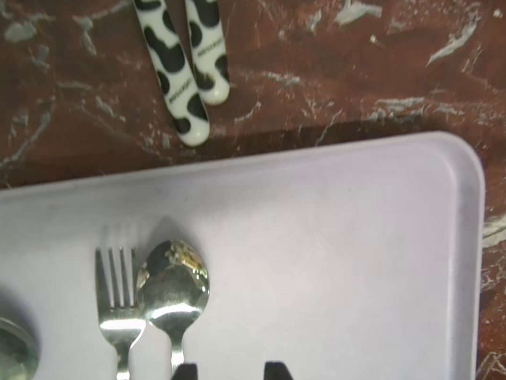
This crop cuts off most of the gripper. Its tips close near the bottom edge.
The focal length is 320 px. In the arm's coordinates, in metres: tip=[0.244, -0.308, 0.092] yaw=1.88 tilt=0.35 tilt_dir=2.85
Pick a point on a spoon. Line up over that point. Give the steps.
Spoon: pixel (172, 280)
Spot straight below the gripper: (204, 281)
Gap right in the image ≈ -0.015 m
Gap up in the image ≈ 0.002 m
Image right, in the arm's axes = (cos(yaw), sin(yaw)) = (cos(1.88), sin(1.88)) = (-0.304, 0.953)
Image up, in the arm's axes = (-sin(yaw), cos(yaw)) = (-0.953, -0.304)
Move = gap right × image right + gap up × image up = -0.015 × (-0.304, 0.953) + 0.002 × (-0.953, -0.304) = (0.003, -0.015) m
Target = tip + move = (0.244, -0.308) + (0.003, -0.015) = (0.247, -0.323) m
Length of the move = √(0.003² + (-0.015)²) = 0.015 m
Lined up to begin with (within 0.02 m)? 0.015 < 0.02, so yes
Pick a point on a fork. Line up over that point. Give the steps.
Fork: pixel (121, 321)
Spot straight below the gripper: (204, 281)
Gap right in the image ≈ -0.041 m
Gap up in the image ≈ -0.024 m
Image right, in the arm's axes = (cos(yaw), sin(yaw)) = (cos(1.88), sin(1.88)) = (-0.304, 0.953)
Image up, in the arm's axes = (-sin(yaw), cos(yaw)) = (-0.953, -0.304)
Move = gap right × image right + gap up × image up = -0.041 × (-0.304, 0.953) + (-0.024) × (-0.953, -0.304) = (0.035, -0.032) m
Target = tip + move = (0.244, -0.308) + (0.035, -0.032) = (0.279, -0.340) m
Length of the move = √(0.035² + (-0.032)²) = 0.047 m
Lined up to begin with (within 0.02 m)? 0.047 ≥ 0.02, so no
